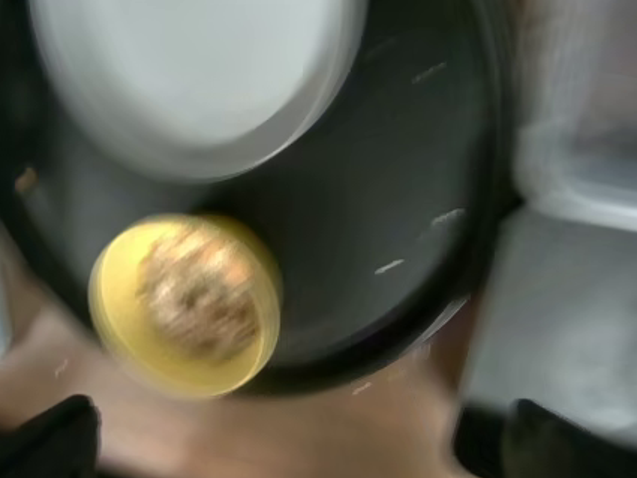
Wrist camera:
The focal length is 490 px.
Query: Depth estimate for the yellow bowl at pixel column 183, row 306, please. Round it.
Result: about 33 centimeters
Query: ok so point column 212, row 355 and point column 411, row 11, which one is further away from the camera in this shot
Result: point column 212, row 355
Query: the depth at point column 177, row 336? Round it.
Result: about 34 centimeters
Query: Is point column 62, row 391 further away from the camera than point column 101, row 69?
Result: yes
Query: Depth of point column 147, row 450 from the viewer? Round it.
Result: about 42 centimeters
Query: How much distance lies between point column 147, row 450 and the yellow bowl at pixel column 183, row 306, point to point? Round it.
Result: about 18 centimeters
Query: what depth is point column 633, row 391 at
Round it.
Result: about 30 centimeters
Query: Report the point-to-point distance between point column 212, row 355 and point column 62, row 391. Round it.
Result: about 19 centimeters
